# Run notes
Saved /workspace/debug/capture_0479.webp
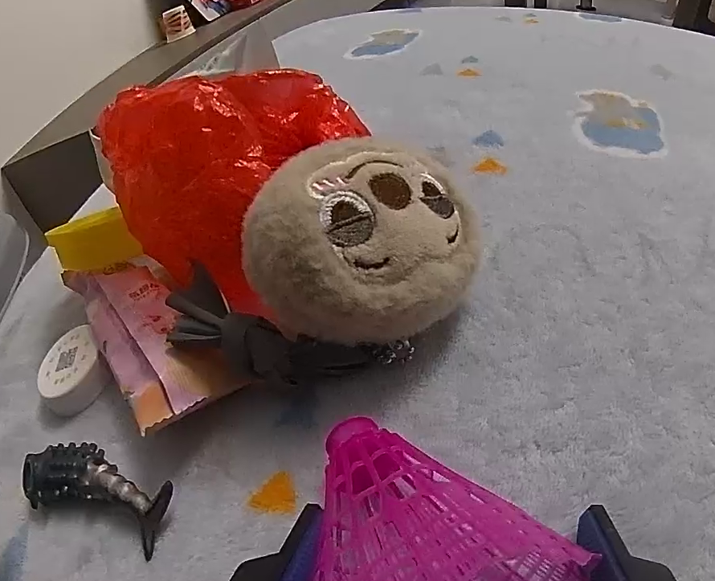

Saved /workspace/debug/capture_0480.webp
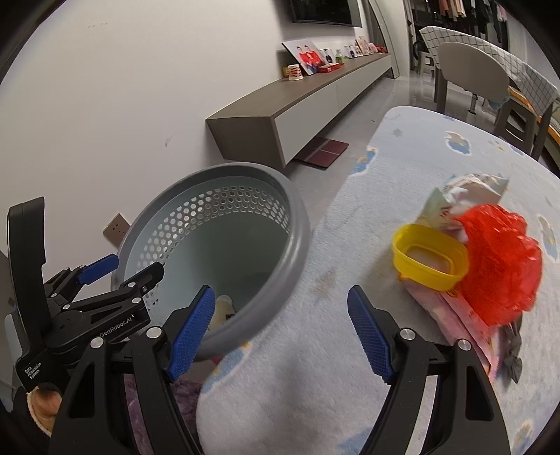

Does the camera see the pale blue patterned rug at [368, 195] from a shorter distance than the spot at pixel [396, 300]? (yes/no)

No.

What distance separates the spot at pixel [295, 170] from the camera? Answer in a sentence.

The distance between the lens and the spot at pixel [295, 170] is 39.4 inches.

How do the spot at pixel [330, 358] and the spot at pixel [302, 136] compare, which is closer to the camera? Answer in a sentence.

Between the spot at pixel [302, 136] and the spot at pixel [330, 358], the nearer to the camera turns out to be the spot at pixel [330, 358].

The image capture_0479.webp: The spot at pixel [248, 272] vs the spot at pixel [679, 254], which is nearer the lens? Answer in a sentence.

Looking at the spot at pixel [248, 272] and the spot at pixel [679, 254], the camera sits closer to the spot at pixel [248, 272].

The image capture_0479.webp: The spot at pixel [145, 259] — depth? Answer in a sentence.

Relative to the camera, the spot at pixel [145, 259] sits at a depth of 8.0 inches.

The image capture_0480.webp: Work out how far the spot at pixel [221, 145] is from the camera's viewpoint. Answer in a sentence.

The spot at pixel [221, 145] appears at a camera distance of 31.2 inches.

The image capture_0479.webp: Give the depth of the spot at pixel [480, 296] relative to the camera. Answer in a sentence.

The estimated depth of the spot at pixel [480, 296] from the camera is 6.6 inches.

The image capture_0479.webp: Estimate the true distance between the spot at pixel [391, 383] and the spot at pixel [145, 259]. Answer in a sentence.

The distance separating the spot at pixel [391, 383] and the spot at pixel [145, 259] is roughly 4.9 inches.

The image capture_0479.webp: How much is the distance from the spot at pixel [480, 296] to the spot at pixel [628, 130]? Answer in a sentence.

The Euclidean distance from the spot at pixel [480, 296] to the spot at pixel [628, 130] measures 6.2 inches.

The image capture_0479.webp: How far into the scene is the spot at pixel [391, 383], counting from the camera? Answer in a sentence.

Relative to the camera, the spot at pixel [391, 383] sits at a depth of 5.9 inches.

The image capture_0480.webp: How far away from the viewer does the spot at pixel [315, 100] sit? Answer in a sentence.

From the lens, the spot at pixel [315, 100] is about 28.6 inches away.

